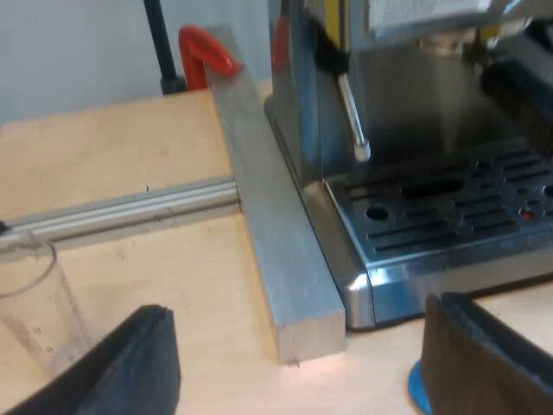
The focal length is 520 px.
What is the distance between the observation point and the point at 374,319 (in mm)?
390

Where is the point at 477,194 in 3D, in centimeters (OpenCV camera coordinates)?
(16.0, -2.2, 43.4)

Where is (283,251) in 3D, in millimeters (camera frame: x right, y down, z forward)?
(0, 24, 410)

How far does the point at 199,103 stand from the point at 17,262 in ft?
1.285

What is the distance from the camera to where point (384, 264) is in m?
0.382

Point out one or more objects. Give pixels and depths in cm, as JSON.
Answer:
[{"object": "pale wall", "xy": [69, 53], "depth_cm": 110.8}, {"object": "dark bar", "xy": [518, 91], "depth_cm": 28.7}, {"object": "slotted drip tray", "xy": [449, 207], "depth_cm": 42.3}, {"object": "pale wooden tabletop", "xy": [129, 147], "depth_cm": 62.9}]

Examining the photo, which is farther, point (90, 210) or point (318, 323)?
point (90, 210)

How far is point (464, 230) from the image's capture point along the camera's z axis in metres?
0.403

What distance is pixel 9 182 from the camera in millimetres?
591

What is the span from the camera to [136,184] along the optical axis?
57.2cm

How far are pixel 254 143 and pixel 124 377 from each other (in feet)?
1.497

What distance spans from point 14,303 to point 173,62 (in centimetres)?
66.4

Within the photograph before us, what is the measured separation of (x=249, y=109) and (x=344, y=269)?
27.2cm

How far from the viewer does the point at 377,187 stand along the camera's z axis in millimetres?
450

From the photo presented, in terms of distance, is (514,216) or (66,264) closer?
(514,216)

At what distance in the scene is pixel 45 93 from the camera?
1.148 metres

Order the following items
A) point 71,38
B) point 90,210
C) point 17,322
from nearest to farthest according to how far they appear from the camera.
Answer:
1. point 17,322
2. point 90,210
3. point 71,38

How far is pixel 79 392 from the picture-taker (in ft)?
0.264
